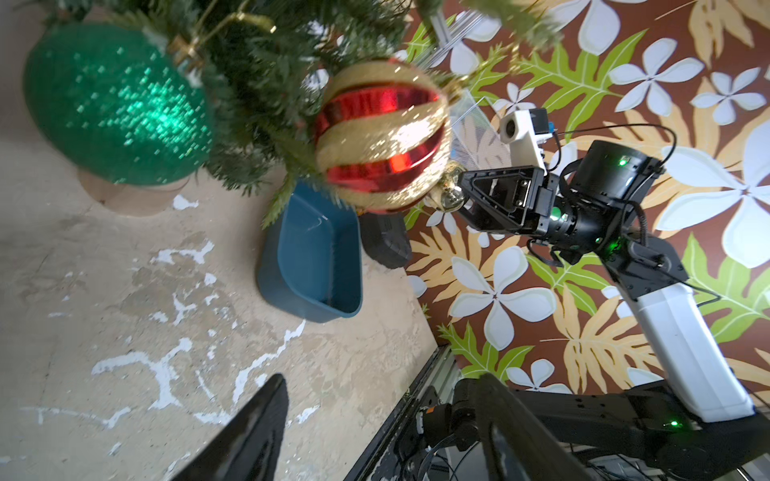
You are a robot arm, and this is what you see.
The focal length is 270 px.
Distance and direction, both horizontal and vertical, from the gripper's aim to the green bauble seen at (x=118, y=111)?
A: 92 millimetres left / 83 millimetres down B: 92 millimetres right / 83 millimetres up C: 92 millimetres left / 83 millimetres up D: 92 millimetres right / 83 millimetres down
C
Say whether the dark blue tray seen at (x=309, y=276) is left of the gripper.
A: Yes B: No
A
From where this photo was taken, how far away is the dark blue tray seen at (x=309, y=276)?
A: 456 millimetres B: 45 millimetres C: 97 millimetres D: 210 millimetres
A
How far to go forward till I'm level with the green bauble seen at (x=118, y=111)?
A: 59 millimetres B: 87 millimetres C: 27 millimetres D: 40 millimetres
D
